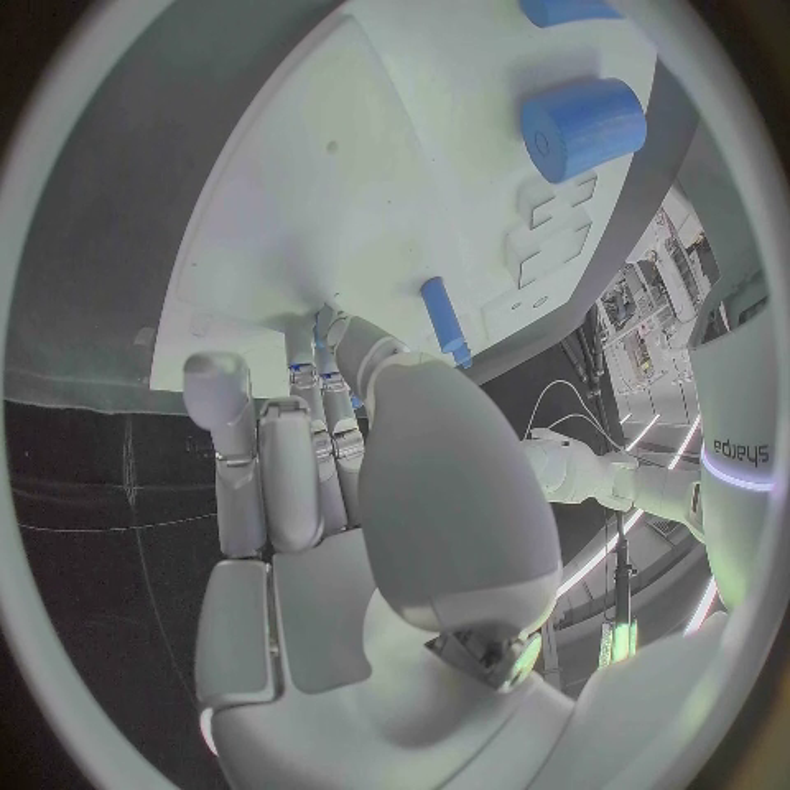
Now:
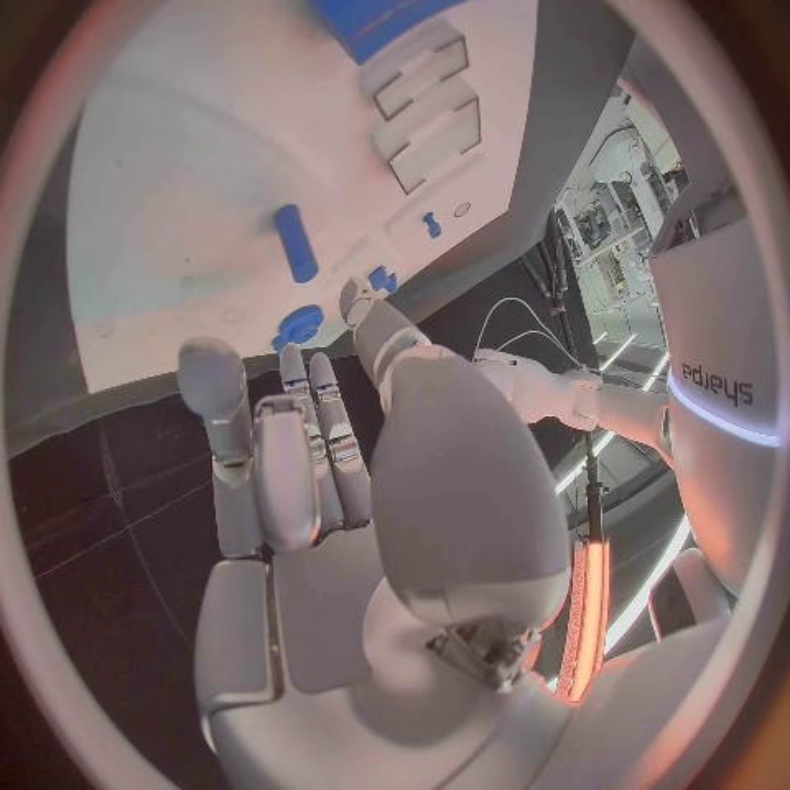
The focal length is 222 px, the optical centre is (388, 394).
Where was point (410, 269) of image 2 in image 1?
[483, 344]
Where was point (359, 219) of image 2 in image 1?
[470, 299]
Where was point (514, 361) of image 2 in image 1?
[566, 442]
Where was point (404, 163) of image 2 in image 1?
[528, 265]
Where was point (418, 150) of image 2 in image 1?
[542, 257]
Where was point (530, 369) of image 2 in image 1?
[579, 451]
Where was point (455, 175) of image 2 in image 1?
[546, 274]
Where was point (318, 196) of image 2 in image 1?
[453, 273]
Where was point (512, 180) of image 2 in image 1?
[579, 278]
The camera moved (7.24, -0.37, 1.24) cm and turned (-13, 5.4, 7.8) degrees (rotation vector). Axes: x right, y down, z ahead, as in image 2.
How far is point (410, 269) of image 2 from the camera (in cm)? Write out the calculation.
In image 1: (483, 344)
Lens distortion: too large to triangulate
Depth ≈ 32.0 cm
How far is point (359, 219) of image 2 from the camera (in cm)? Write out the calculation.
In image 1: (470, 299)
Lens distortion: too large to triangulate
Depth ≈ 17.1 cm
